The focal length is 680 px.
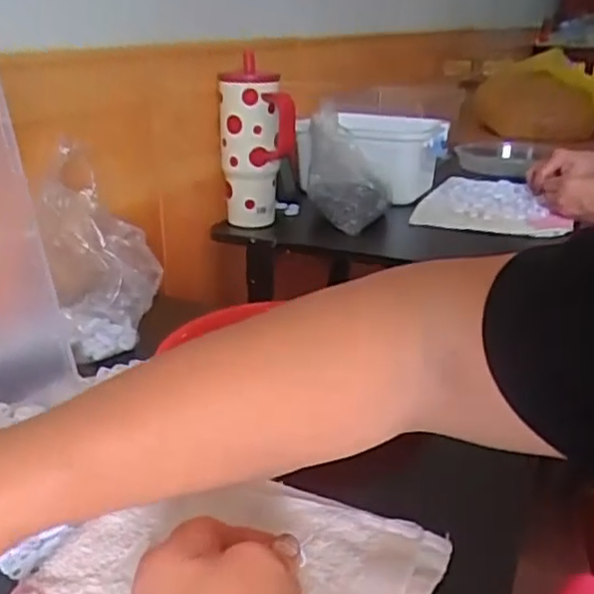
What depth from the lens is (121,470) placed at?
0.293 m

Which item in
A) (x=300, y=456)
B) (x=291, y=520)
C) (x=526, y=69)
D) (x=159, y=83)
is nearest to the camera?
(x=300, y=456)

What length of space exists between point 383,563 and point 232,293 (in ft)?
2.462

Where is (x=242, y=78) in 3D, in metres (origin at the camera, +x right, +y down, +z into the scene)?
(-0.075, -0.303, 0.940)

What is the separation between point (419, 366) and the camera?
0.318 meters

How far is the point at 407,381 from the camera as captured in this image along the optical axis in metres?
0.319

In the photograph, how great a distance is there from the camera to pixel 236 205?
99.9 centimetres

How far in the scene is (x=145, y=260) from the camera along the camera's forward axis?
0.691m

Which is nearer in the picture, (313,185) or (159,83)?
(159,83)

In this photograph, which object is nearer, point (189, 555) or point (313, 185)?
point (189, 555)

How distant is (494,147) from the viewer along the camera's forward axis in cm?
171.3

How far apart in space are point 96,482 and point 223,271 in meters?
0.784

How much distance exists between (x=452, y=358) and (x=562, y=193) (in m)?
0.815

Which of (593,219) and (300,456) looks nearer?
(300,456)

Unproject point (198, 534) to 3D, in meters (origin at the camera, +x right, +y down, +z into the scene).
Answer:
(-0.044, 0.107, 0.306)

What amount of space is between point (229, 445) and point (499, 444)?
0.437ft

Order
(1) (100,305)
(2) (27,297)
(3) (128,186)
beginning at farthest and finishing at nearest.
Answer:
(3) (128,186)
(1) (100,305)
(2) (27,297)

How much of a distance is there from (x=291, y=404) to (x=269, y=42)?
1.007 m

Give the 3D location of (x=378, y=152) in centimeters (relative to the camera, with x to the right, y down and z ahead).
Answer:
(13.7, -24.3, 115.2)

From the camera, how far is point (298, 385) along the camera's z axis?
1.015ft

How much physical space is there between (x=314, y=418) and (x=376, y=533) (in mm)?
123

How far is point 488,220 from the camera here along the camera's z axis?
1.062 meters

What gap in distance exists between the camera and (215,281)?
3.543ft
